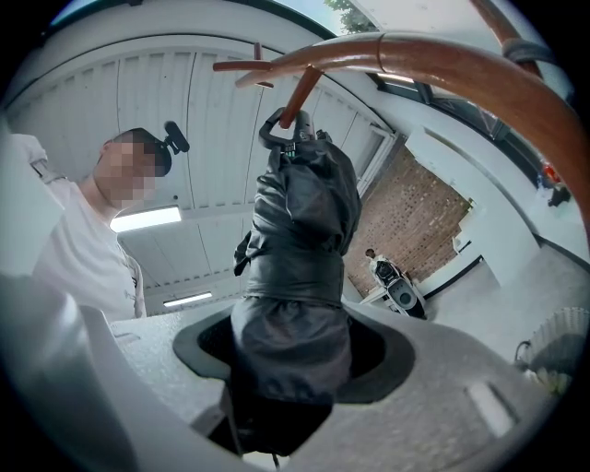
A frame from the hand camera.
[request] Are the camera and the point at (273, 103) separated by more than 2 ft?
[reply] yes
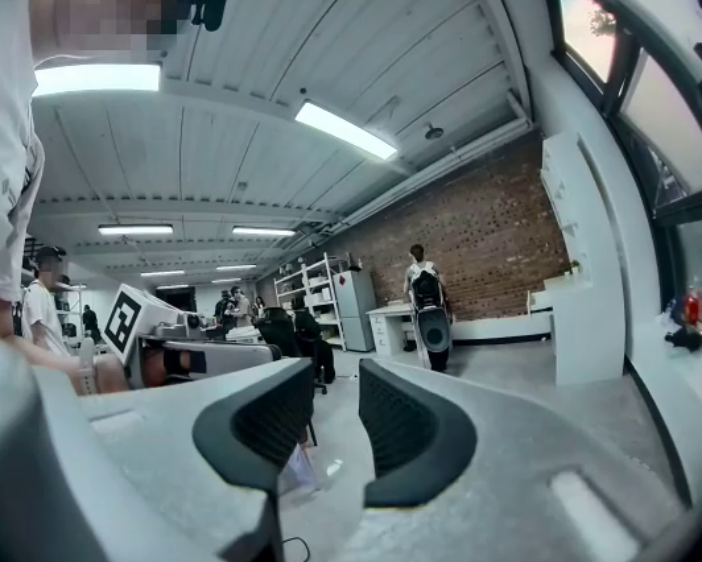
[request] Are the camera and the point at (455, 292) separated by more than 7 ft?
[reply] yes
